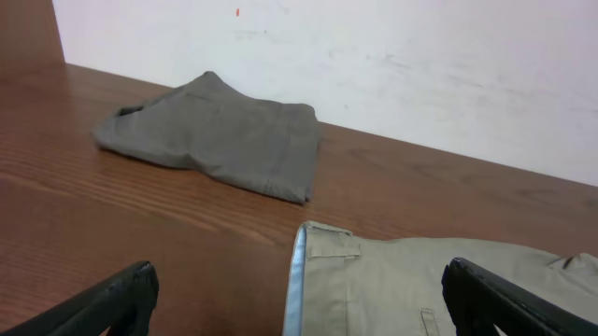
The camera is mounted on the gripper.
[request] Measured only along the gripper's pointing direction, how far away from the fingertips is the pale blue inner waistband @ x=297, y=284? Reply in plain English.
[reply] The approach-axis offset between the TCP and the pale blue inner waistband @ x=297, y=284 is 13.3 cm.
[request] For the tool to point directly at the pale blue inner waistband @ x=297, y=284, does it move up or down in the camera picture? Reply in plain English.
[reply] Seen from the hand camera, aiming at the pale blue inner waistband @ x=297, y=284 calls for a shift down.
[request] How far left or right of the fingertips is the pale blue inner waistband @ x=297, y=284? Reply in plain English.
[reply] Seen from the wrist camera, the pale blue inner waistband @ x=297, y=284 is offset from the fingertips by 0.3 cm left.
